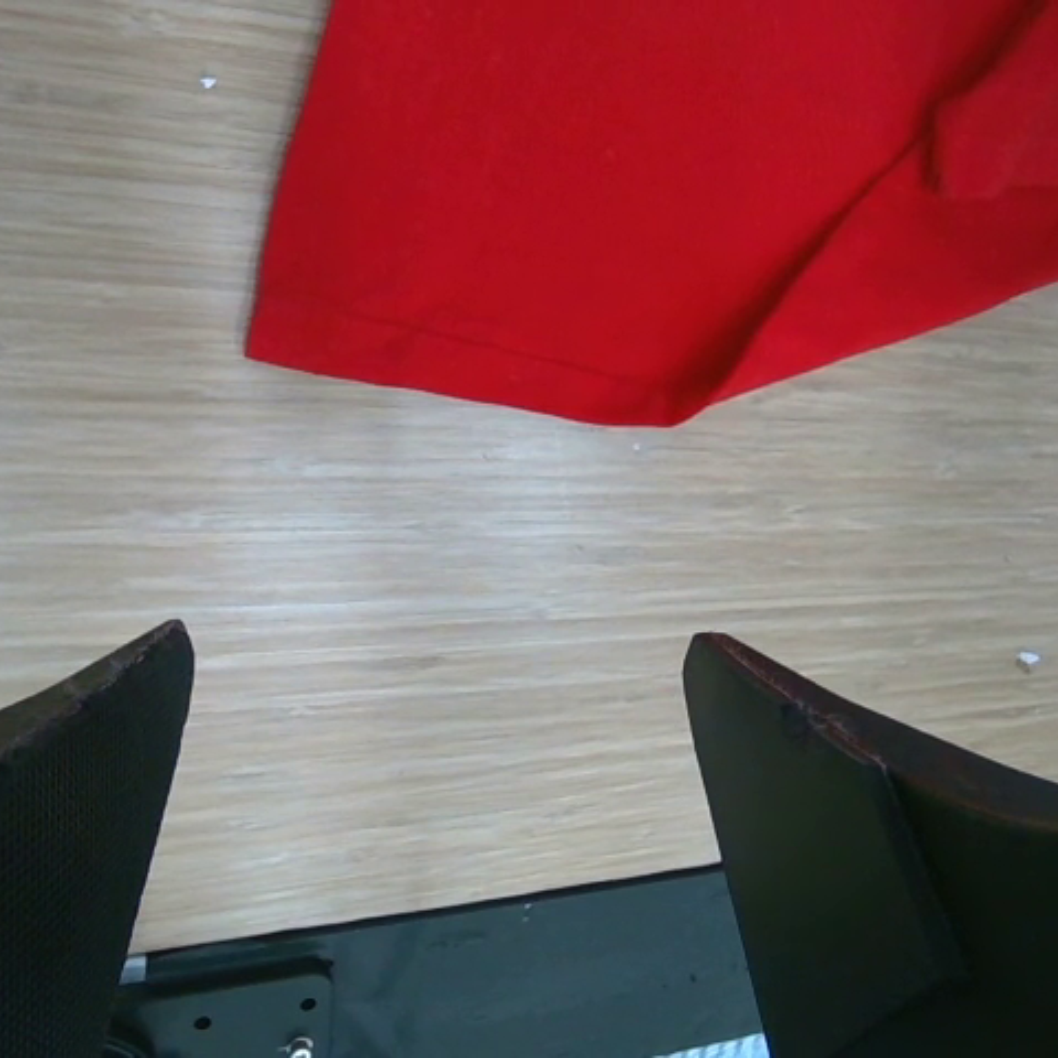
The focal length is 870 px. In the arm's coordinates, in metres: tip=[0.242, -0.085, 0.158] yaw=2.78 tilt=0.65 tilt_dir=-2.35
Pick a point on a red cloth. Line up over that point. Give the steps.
Red cloth: pixel (598, 210)
Spot straight below the gripper: (313, 466)
Error right in the image ~ 0.096 m
Error up in the image ~ 0.081 m
Image right, in the arm's axes = (cos(yaw), sin(yaw)) = (cos(2.78), sin(2.78)) = (-0.935, 0.354)
Image up, in the arm's axes = (-sin(yaw), cos(yaw)) = (-0.354, -0.935)
Move = error right * image right + error up * image up = 0.096 * (-0.935, 0.354) + 0.081 * (-0.354, -0.935) = (-0.118, -0.042) m
New position = tip + move = (0.242, -0.085) + (-0.118, -0.042) = (0.124, -0.127) m
Length of the move = sqrt((-0.118)**2 + (-0.042)**2) = 0.125 m
Lined up to begin with (within 0.02 m)? 0.125 >= 0.02, so no
